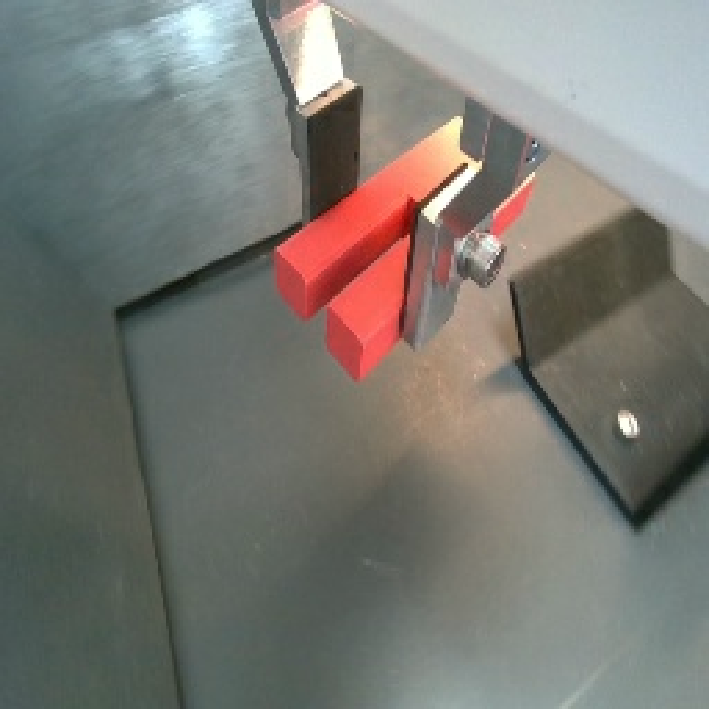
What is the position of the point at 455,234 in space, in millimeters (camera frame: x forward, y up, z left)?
(109, 23, -28)

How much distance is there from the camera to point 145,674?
6.59 inches

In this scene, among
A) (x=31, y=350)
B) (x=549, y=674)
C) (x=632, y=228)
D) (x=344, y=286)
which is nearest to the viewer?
(x=344, y=286)

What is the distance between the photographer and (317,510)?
0.215 m

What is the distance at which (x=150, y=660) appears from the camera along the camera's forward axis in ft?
0.563

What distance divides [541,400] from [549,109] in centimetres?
19.6

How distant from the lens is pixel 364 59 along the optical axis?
1.014 feet

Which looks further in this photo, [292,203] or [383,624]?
[292,203]

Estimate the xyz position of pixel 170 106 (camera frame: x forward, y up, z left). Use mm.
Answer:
(272, 119, 111)

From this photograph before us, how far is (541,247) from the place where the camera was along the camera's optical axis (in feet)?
0.974

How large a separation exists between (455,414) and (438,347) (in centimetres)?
3.5

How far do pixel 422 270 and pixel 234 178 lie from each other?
20.6 centimetres

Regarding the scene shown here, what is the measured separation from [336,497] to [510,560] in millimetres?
85

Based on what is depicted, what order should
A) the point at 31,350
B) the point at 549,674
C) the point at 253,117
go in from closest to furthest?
the point at 549,674 → the point at 31,350 → the point at 253,117

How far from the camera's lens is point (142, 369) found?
25.8 centimetres

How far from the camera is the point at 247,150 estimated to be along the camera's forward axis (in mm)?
288

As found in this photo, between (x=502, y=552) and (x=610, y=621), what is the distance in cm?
4.8

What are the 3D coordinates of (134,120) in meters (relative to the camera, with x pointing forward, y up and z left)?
(0.266, 0.110, 0.131)

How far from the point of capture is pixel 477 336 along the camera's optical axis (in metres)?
0.262

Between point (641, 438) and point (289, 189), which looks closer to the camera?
point (641, 438)

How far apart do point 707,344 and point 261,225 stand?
0.901 ft

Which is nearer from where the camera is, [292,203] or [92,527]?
[92,527]

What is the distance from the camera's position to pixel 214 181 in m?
0.282
